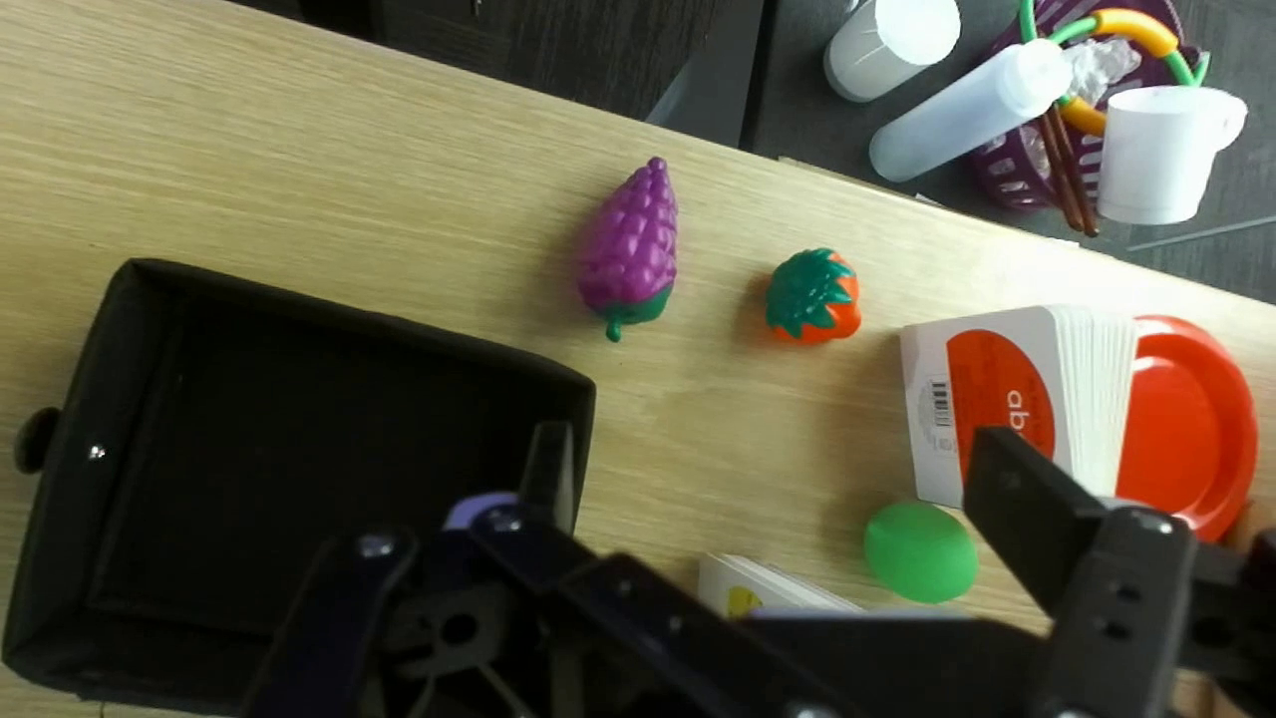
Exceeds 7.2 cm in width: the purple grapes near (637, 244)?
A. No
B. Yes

A.

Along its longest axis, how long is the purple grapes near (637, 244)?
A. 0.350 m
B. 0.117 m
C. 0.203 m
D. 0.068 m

D.

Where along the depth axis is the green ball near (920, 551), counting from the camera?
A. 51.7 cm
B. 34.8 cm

B.

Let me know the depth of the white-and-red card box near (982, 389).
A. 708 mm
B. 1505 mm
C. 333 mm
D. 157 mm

C.

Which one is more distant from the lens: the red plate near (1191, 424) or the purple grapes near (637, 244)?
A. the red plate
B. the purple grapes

A.

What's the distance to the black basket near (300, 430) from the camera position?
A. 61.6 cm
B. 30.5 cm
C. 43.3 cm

B.

